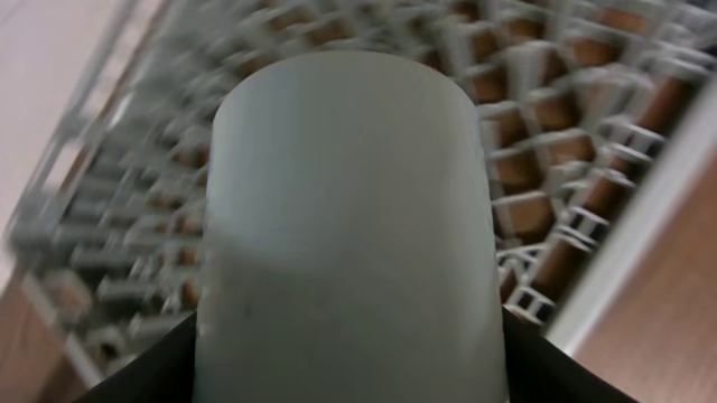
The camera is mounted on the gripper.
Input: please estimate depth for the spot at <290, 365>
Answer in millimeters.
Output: 58
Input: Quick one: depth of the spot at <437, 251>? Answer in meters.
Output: 0.065
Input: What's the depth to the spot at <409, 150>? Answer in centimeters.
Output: 6.8
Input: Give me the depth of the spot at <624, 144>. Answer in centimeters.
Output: 24.3
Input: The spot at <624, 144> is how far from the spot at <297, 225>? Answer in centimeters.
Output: 26.7
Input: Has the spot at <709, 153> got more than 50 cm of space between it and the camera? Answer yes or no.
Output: No.
